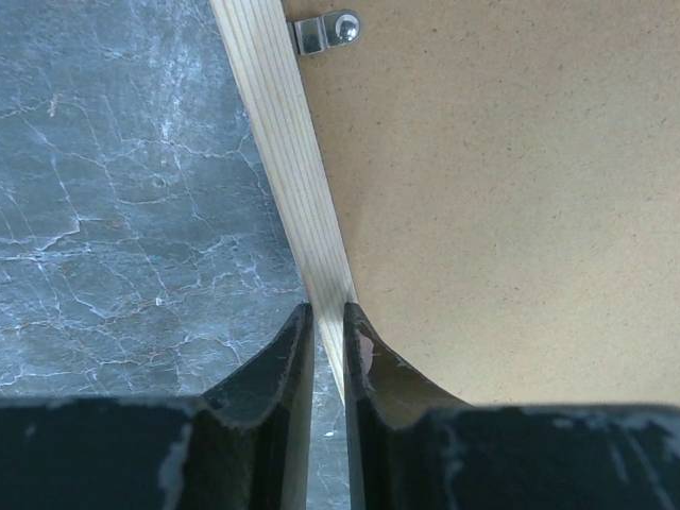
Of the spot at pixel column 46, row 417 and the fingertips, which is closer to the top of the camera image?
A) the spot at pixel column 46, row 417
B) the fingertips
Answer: B)
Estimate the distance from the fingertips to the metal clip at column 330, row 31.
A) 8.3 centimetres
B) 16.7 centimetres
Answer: A)
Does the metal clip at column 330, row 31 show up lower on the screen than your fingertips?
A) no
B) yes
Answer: A)
